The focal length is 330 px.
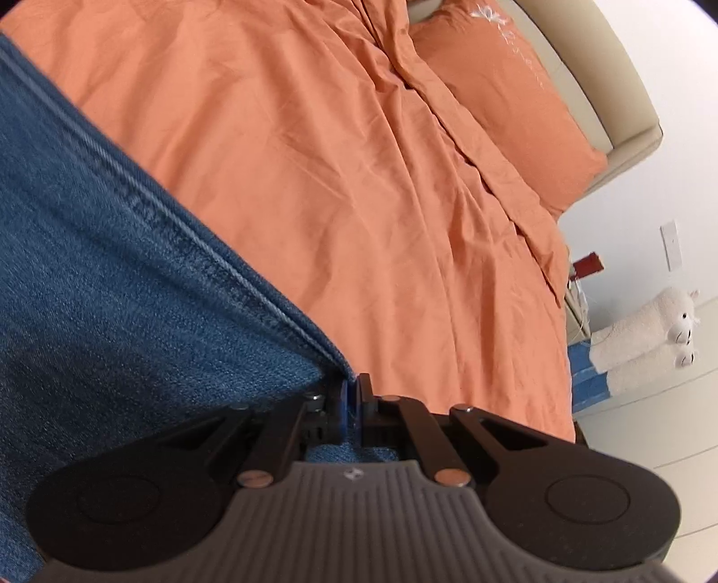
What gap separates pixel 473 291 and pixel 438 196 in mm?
123

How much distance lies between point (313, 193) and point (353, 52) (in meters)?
0.33

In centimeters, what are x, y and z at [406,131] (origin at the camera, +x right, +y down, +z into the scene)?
(6.1, -21.3, 37.9)

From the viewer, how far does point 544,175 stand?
0.67m

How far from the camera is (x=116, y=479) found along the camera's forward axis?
4.6cm

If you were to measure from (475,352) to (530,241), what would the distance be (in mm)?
401

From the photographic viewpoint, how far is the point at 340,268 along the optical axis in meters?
0.23

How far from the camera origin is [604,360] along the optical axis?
1093mm

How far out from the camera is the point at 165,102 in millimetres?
176

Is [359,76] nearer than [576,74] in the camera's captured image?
Yes

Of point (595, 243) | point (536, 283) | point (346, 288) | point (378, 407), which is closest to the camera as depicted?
point (378, 407)

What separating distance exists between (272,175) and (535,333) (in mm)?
409

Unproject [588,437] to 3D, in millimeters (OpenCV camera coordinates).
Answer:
(1275, 755, 1410)

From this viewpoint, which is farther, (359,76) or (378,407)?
(359,76)

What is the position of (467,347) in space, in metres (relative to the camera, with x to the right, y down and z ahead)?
(0.102, 0.043, 0.297)

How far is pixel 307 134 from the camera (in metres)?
0.25

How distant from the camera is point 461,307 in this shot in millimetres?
316

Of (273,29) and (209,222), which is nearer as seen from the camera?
(209,222)

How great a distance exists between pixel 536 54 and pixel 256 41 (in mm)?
706

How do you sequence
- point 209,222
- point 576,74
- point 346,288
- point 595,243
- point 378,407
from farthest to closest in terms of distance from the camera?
point 595,243 → point 576,74 → point 346,288 → point 209,222 → point 378,407

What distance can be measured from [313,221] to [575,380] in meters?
1.44

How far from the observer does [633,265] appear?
3.564ft

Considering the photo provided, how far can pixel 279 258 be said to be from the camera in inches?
7.93
